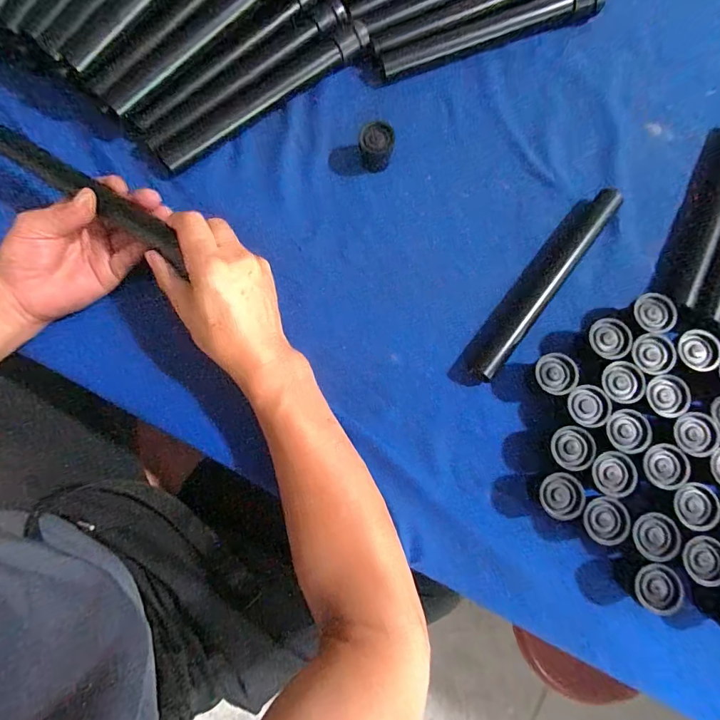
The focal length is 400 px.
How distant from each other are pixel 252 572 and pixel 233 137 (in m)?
0.45

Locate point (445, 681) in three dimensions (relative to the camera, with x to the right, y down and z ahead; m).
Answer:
(0.193, 0.727, 0.906)

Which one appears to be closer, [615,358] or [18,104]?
[615,358]

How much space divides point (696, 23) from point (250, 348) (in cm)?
57.9

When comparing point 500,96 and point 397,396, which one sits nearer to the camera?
point 397,396

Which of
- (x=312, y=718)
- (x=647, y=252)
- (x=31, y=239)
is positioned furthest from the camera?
(x=647, y=252)

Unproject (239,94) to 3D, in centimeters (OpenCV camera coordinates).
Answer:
(-12.2, -27.0, 40.7)

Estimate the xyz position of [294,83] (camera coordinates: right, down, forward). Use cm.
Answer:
(-6.7, -28.5, 41.3)

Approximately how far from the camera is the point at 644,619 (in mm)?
326

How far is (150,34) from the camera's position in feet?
1.27

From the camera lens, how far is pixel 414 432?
36.0 centimetres

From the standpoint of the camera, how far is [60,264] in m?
0.35

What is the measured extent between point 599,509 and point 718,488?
3.72 inches

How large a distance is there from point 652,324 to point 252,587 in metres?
0.46

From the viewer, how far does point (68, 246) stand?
0.35 m

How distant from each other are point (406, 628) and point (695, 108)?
558 millimetres

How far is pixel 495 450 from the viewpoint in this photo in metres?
0.35

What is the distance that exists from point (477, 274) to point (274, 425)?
0.797ft

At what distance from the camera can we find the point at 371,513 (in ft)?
0.98

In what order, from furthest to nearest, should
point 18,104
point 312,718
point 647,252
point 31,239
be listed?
point 18,104
point 647,252
point 31,239
point 312,718

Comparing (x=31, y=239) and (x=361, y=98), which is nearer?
(x=31, y=239)

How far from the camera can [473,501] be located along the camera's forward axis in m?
0.35

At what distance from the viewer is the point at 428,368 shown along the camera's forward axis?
376 millimetres
